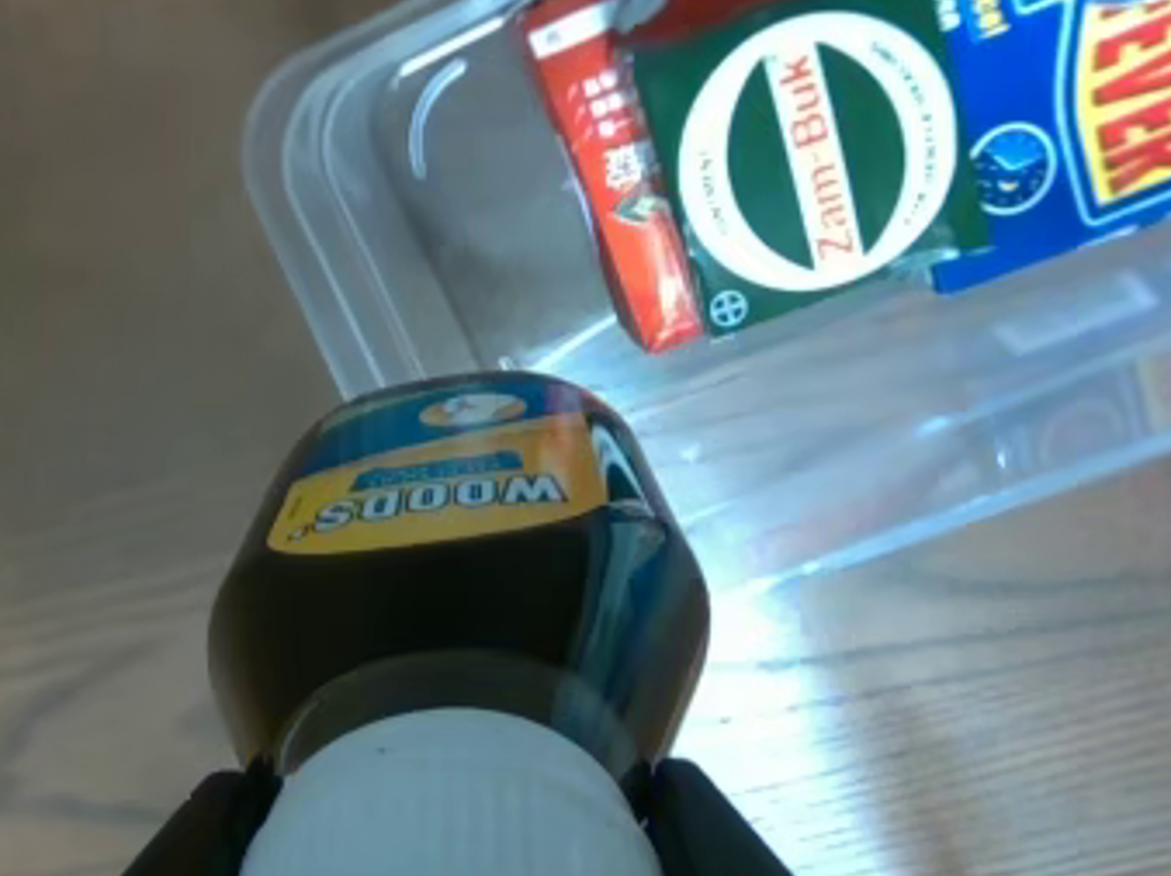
I'm curious how wide the small green box at pixel (802, 112) is. Give it in cm. A rough figure will do. Just the number.
Answer:
6
Camera distance of the container at pixel (902, 410) (cm)? A rough figure will do. Just the number.
Answer:
31
Range to the small green box at pixel (802, 112) (cm)? A rough figure will do. Just the number.
Answer:
23
